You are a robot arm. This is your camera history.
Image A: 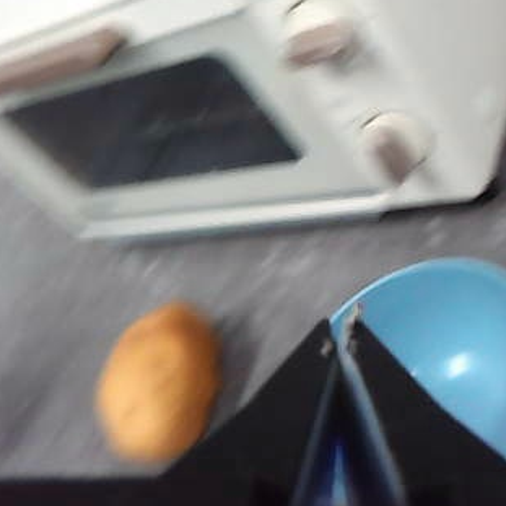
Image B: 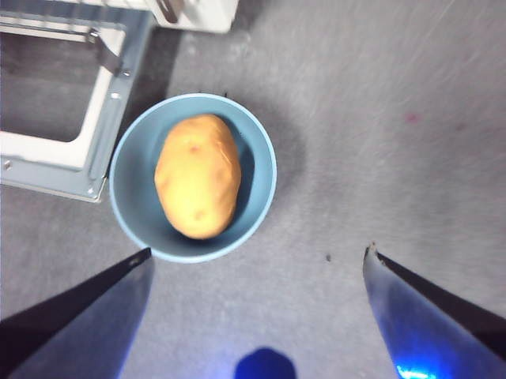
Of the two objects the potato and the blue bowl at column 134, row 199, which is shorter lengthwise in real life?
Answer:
potato
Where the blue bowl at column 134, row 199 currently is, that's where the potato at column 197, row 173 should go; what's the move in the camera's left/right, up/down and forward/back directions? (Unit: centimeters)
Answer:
left: 5.2, down: 1.9, forward: 2.1
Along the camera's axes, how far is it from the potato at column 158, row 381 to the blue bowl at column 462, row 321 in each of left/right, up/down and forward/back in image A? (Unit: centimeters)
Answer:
right: 15.9, up: 4.1, back: 5.0
